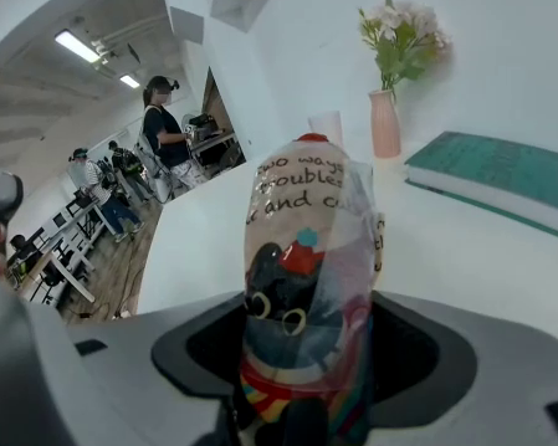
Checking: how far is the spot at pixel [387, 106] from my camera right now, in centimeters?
Looks like 25.8 cm.
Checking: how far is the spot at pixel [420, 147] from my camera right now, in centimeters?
Looks like 29.6 cm.
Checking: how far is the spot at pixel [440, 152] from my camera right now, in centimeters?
Looks like 20.5 cm.
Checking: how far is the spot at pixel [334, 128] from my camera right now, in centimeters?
Looks like 37.0 cm.
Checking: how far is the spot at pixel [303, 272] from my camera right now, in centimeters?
Looks like 8.1 cm.
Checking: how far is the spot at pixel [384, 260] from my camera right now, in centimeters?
Looks like 17.0 cm.
